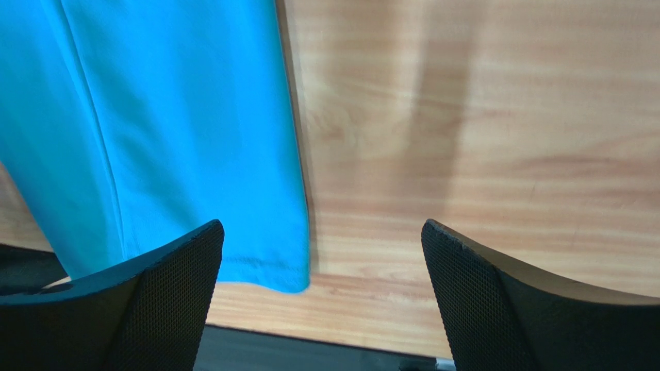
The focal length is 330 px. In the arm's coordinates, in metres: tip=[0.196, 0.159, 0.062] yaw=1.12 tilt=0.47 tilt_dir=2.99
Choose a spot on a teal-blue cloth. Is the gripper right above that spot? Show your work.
Teal-blue cloth: at (150, 146)
Spot straight below the gripper: (338, 177)
Error right in the picture ≈ -0.117 m
Error up in the picture ≈ 0.016 m
Picture right, in the arm's axes = (cos(yaw), sin(yaw)) = (cos(1.12), sin(1.12)) = (0.436, 0.900)
Picture up, in the arm's axes = (-sin(yaw), cos(yaw)) = (-0.900, 0.436)
Move = error right × picture right + error up × picture up = -0.117 × (0.436, 0.900) + 0.016 × (-0.900, 0.436) = (-0.065, -0.098) m
Target = tip + move = (0.196, 0.159) + (-0.065, -0.098) = (0.131, 0.061) m
Distance to move = √((-0.065)² + (-0.098)²) = 0.118 m
Lined up (within 0.02 m)? 0.118 ≥ 0.02, so no
